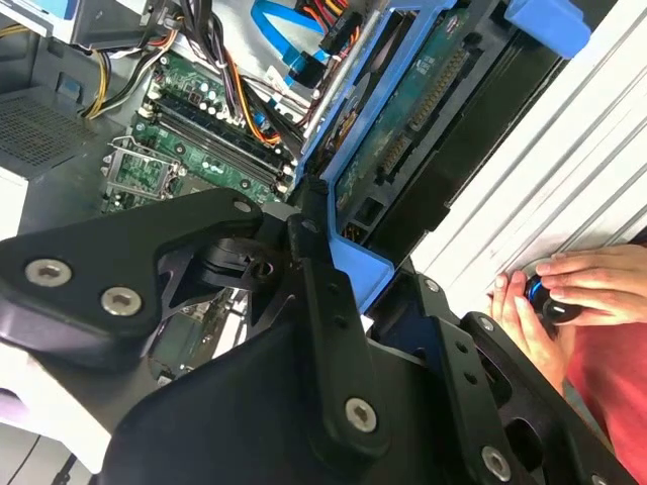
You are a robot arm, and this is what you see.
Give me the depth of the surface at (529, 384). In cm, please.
9.9
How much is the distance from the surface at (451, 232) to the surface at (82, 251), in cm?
44.1
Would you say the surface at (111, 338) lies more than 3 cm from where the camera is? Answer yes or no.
Yes.
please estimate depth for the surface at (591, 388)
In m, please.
0.662
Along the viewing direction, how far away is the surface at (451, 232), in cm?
46.7
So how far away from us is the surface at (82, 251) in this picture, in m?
0.071
